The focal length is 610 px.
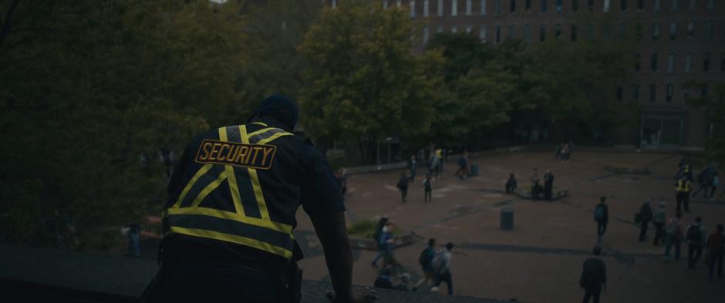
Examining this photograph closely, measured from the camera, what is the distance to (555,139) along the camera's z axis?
206 ft

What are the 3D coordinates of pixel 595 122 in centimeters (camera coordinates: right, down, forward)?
(2116, -259, 5559)

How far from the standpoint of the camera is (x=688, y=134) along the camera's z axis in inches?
2281

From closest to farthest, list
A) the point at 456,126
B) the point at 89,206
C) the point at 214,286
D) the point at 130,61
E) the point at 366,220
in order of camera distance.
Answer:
the point at 214,286, the point at 89,206, the point at 130,61, the point at 366,220, the point at 456,126

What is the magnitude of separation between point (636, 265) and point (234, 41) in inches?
760

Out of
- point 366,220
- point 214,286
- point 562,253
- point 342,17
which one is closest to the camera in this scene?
point 214,286

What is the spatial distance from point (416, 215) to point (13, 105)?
1593 cm

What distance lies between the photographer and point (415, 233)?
19.3 meters

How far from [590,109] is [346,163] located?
26707 millimetres

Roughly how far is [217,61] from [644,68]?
51.2m

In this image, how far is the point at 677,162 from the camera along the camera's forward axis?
45750 millimetres

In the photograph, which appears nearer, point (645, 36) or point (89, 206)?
point (89, 206)

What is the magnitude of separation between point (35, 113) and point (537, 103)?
4933cm

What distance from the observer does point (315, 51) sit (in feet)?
110

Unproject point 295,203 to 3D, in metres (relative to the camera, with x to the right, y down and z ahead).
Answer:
(-0.24, 0.18, 2.15)

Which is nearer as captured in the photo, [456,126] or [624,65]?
[456,126]

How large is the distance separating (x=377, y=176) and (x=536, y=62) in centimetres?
2725

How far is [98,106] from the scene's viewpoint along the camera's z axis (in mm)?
10508

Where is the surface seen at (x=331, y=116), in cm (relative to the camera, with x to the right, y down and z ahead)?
(-169, -192, 3319)

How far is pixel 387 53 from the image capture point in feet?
113

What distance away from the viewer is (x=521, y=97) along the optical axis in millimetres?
50625

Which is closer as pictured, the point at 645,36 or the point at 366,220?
the point at 366,220

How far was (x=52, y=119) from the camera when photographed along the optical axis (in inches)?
339
